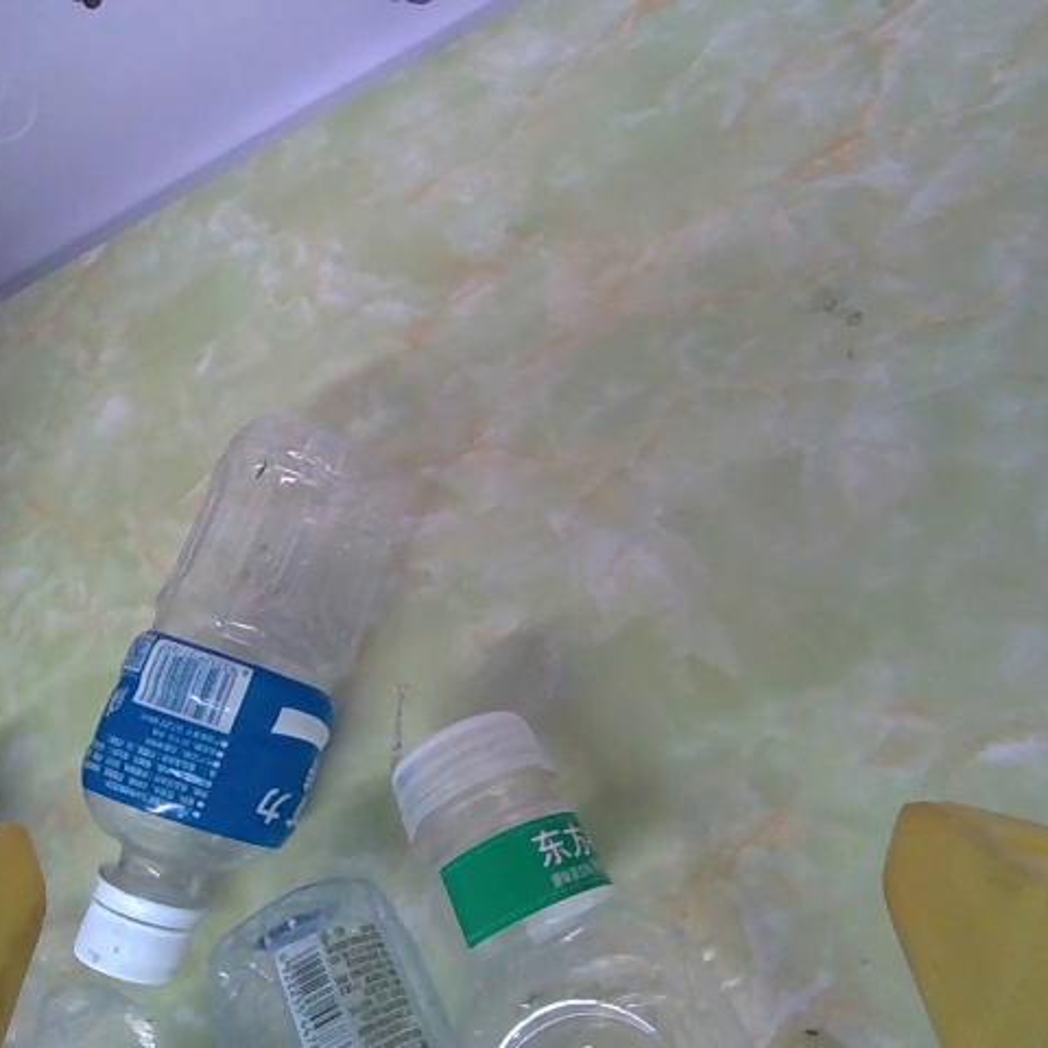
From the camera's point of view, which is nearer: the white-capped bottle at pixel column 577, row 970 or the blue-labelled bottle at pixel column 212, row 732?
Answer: white-capped bottle
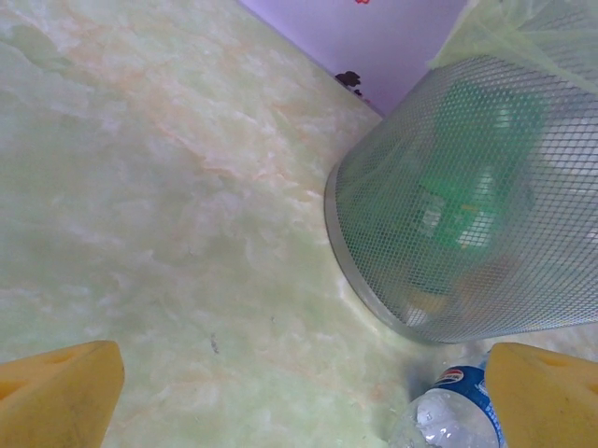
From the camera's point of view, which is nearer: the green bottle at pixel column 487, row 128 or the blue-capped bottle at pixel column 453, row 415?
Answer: green bottle
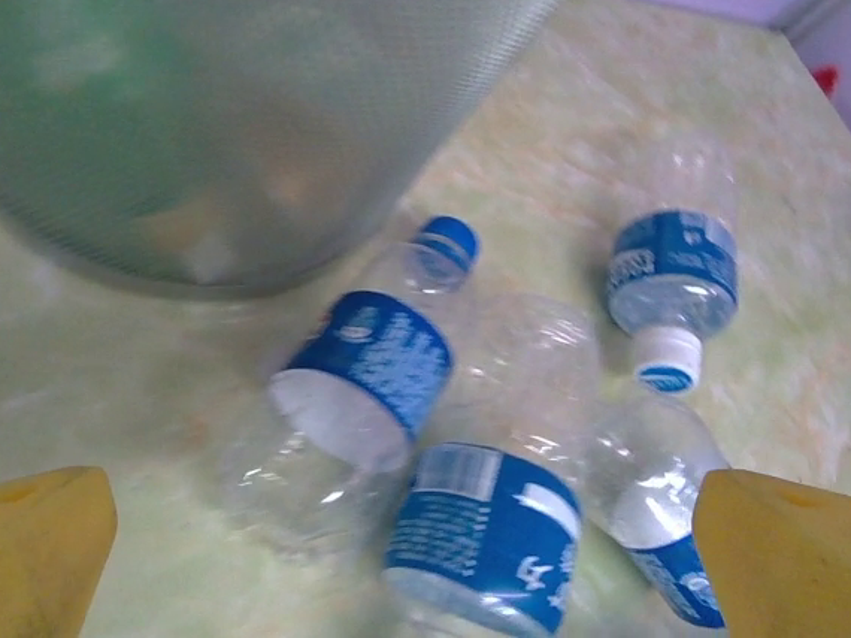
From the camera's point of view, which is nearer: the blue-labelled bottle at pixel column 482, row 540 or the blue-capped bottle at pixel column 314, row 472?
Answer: blue-labelled bottle
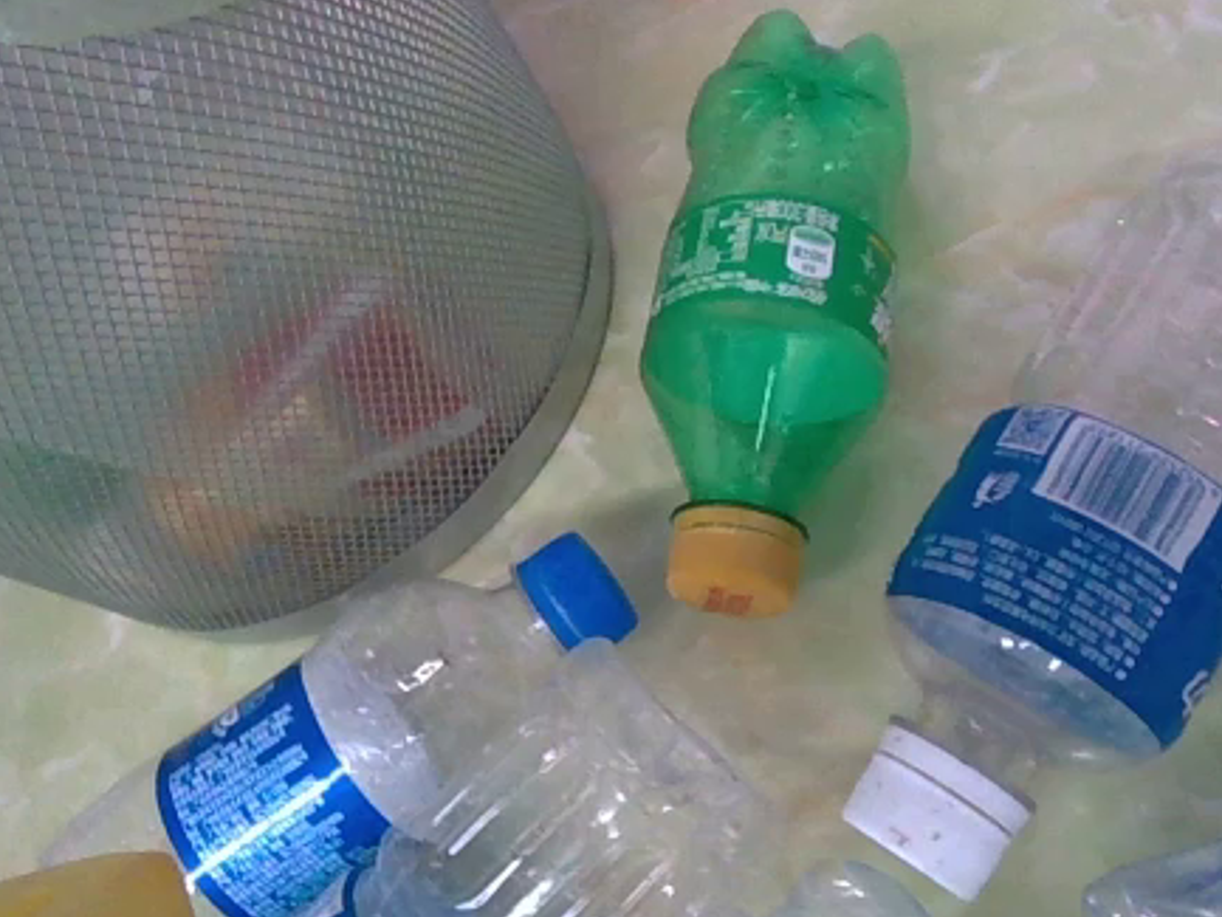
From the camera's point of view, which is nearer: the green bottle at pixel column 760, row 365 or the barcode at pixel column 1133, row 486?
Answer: barcode
